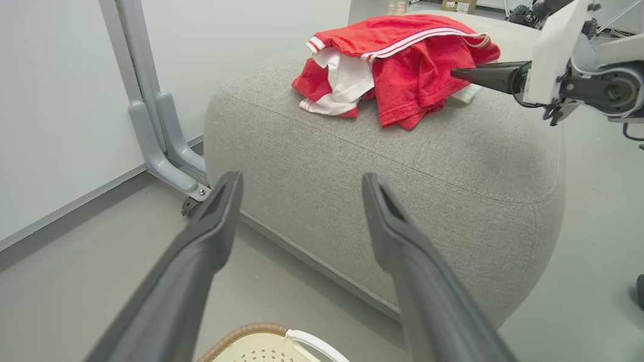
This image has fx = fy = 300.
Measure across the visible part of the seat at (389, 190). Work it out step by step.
Real size ≈ 52.2 cm
Edge pixels: (205, 148), (559, 229)
Size in the image = √((559 - 205)² + (229 - 148)²) = 363 px
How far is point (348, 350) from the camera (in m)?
0.488
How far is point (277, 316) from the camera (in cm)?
52.7
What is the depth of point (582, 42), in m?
0.237
